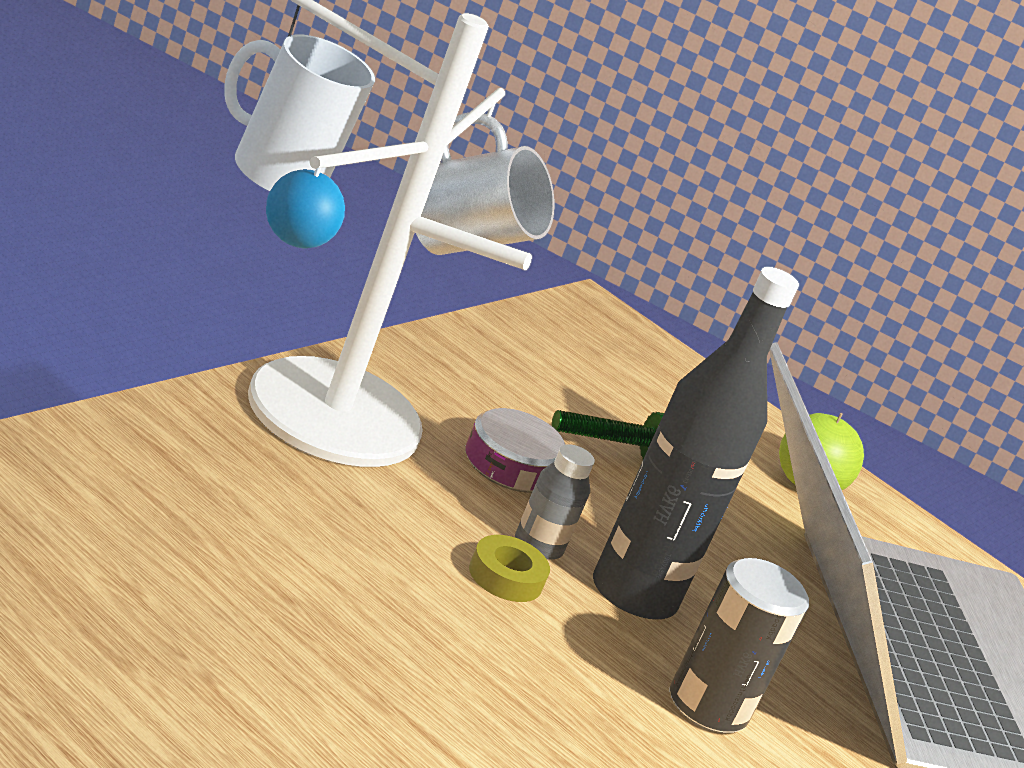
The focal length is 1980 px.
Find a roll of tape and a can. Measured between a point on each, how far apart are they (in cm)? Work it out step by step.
Roll of tape: at (506, 578), depth ≈ 153.6 cm
Can: at (512, 447), depth ≈ 168.1 cm
Difference across the image ≈ 9.7 cm
Depth difference = 168.1 − 153.6 = 14.5 cm
Straight-line distance = √(difference across the image² + depth difference²) = √(9.7² + 14.5²) = 17.4 cm
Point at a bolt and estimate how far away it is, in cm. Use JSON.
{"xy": [608, 428], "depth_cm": 178.3}
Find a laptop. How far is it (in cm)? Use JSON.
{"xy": [925, 622], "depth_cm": 171.4}
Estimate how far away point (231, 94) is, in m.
1.63
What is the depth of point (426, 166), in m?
1.57
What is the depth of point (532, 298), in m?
2.03
